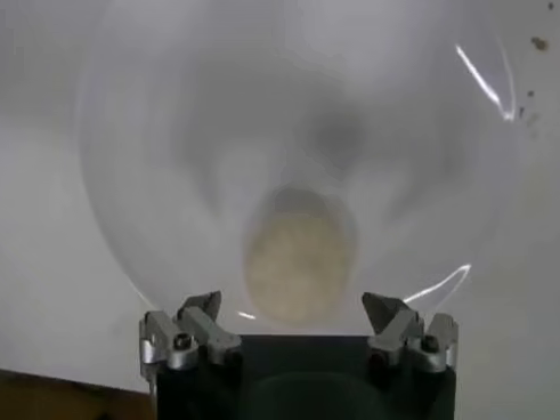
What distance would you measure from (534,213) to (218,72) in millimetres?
282

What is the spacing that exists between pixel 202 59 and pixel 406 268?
22.5 centimetres

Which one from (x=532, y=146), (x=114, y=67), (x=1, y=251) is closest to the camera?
(x=114, y=67)

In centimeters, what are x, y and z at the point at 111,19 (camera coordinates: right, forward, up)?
(-11.2, 24.5, 12.6)

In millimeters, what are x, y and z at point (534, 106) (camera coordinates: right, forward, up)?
(207, 304, 84)

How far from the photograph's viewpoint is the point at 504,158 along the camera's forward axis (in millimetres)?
301

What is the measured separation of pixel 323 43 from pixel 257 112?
0.07 meters

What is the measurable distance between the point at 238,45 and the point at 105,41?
0.09 metres

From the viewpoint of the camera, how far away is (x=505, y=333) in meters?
0.33

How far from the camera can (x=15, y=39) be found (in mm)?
261

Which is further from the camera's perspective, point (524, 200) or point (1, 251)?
point (524, 200)

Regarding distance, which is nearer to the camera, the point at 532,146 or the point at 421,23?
the point at 421,23

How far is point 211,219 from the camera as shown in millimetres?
287

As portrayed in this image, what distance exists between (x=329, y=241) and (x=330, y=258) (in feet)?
0.04

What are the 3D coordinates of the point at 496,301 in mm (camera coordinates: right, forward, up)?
(186, 320, -79)

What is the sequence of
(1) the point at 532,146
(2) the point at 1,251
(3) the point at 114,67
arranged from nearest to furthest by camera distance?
1. (3) the point at 114,67
2. (2) the point at 1,251
3. (1) the point at 532,146

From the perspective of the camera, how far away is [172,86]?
0.879 feet

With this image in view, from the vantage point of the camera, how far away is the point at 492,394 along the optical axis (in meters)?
0.33

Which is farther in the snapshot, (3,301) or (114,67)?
(3,301)

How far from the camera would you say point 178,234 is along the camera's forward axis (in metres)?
0.28

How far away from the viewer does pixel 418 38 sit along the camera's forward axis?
27.9cm

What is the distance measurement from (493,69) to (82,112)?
11.97 inches

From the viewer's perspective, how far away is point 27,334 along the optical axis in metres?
0.28
